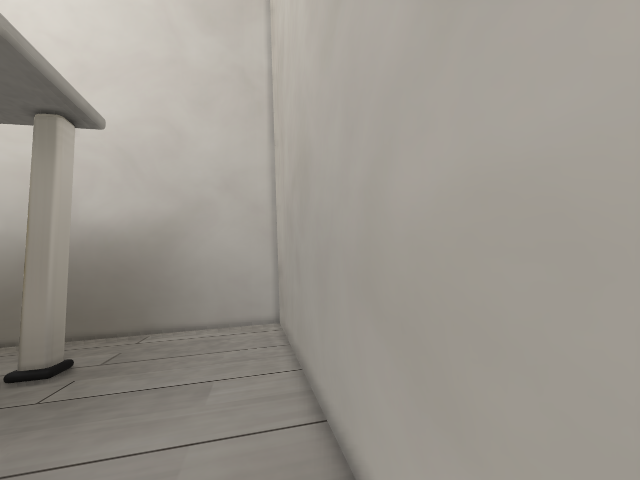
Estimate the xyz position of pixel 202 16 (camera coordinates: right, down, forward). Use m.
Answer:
(-0.583, -1.108, 1.374)

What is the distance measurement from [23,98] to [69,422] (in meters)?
0.773

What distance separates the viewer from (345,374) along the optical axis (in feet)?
1.121

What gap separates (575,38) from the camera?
0.092 m

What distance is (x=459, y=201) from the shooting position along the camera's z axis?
146mm

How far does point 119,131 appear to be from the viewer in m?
1.229

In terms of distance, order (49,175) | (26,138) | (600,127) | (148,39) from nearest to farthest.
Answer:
1. (600,127)
2. (49,175)
3. (26,138)
4. (148,39)

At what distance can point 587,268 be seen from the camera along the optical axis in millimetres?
90

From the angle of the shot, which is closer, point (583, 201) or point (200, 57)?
point (583, 201)

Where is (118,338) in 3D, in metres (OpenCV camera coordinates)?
(-0.813, 0.397, 1.118)

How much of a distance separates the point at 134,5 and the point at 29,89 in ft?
3.272

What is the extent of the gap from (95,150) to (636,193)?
62.50 inches

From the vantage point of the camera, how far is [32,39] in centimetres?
119.3

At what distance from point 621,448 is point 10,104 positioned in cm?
117.0

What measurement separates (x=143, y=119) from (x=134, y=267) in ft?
2.193

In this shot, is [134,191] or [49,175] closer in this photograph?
[49,175]

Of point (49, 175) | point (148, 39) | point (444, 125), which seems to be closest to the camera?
point (444, 125)

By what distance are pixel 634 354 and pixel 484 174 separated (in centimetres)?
8.2

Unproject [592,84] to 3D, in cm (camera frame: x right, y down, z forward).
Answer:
(8.6, -4.9, 8.8)

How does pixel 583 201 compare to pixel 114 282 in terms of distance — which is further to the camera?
pixel 114 282

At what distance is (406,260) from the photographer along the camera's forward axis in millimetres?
198

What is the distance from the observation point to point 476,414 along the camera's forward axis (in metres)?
0.137

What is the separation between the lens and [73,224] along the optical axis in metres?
1.149
